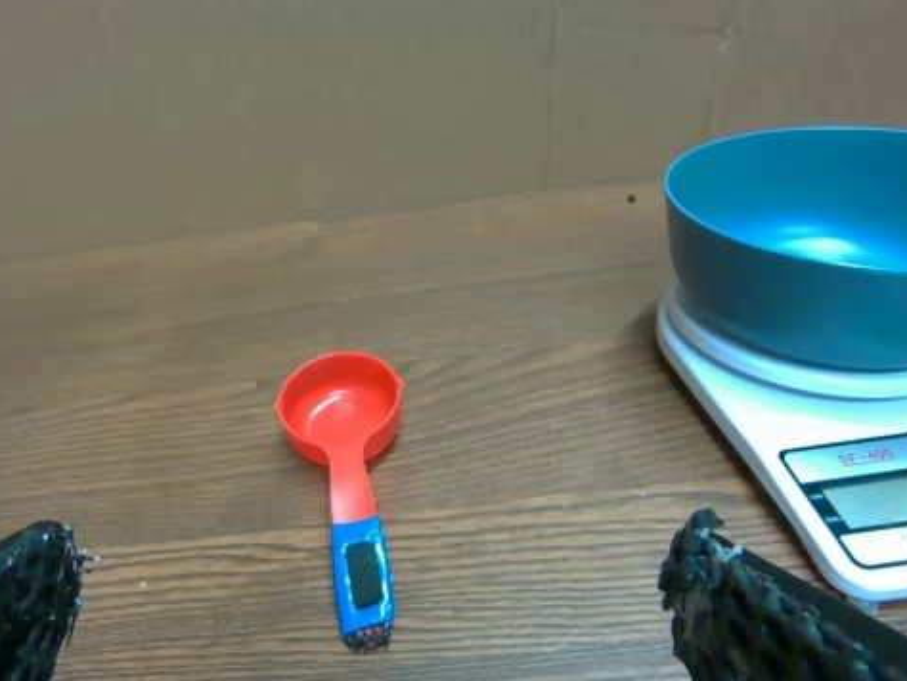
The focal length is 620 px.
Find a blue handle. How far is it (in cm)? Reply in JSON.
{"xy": [360, 544], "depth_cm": 25.8}
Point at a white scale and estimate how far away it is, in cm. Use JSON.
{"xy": [862, 442], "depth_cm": 26.5}
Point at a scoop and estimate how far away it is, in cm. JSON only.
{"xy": [337, 400], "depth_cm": 34.1}
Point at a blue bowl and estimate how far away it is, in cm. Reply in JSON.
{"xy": [831, 215], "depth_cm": 35.7}
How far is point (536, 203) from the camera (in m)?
0.56
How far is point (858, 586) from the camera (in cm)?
22.2
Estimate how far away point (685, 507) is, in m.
0.28
